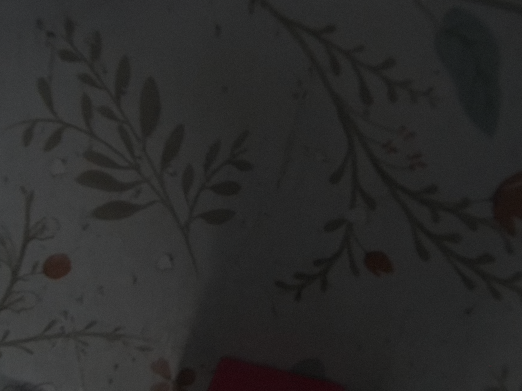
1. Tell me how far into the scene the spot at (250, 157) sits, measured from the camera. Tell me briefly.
Estimated at 85 millimeters.
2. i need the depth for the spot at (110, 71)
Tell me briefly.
87 millimeters, roughly.
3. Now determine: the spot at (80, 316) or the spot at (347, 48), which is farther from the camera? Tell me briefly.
The spot at (80, 316), by depth.
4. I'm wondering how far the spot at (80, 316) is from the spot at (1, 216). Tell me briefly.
Somewhere around 29 millimeters.
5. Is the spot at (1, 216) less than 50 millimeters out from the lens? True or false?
false
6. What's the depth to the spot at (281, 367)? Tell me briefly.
Approximately 95 millimeters.
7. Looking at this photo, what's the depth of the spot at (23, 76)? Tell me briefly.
Maybe 90 millimeters.
